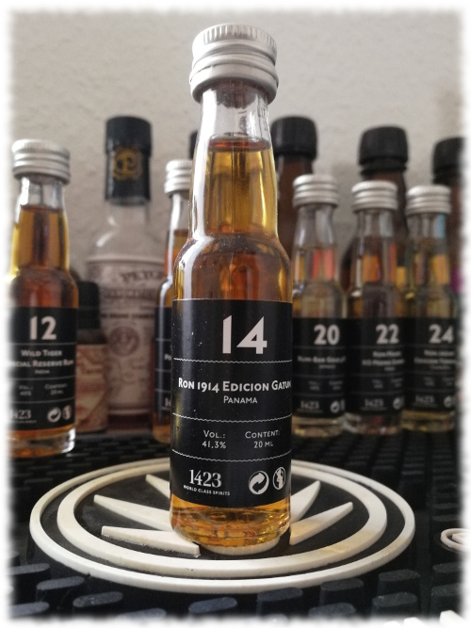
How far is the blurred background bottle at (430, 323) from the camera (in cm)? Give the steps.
Endpoints: (433, 185), (428, 431)
Actual span ≈ 10.7 cm
Span in the image = √((433 − 428)² + (431 − 185)²) = 246 px
Focal length ≈ 490 px
Depth = focal length × actual span ÷ span in the image = 490 × 10.7 ÷ 246 = 21.3 cm
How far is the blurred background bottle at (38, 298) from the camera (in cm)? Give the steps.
Endpoints: (44, 140), (42, 457)
Actual span ≈ 10.8 cm
Span in the image = √((44 − 42)² + (457 − 140)²) = 317 px
Depth = focal length × actual span ÷ span in the image = 490 × 10.8 ÷ 317 = 16.7 cm
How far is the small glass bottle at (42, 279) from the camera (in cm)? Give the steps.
Endpoints: (44, 140), (42, 457)
Actual span ≈ 10.8 cm
Span in the image = √((44 − 42)² + (457 − 140)²) = 317 px
Depth = focal length × actual span ÷ span in the image = 490 × 10.8 ÷ 317 = 16.7 cm
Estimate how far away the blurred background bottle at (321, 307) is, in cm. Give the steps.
Endpoints: (318, 174), (318, 438)
Actual span ≈ 10.8 cm
Span in the image = 438 − 174 = 264 px
Depth = focal length × actual span ÷ span in the image = 490 × 10.8 ÷ 264 = 20.0 cm
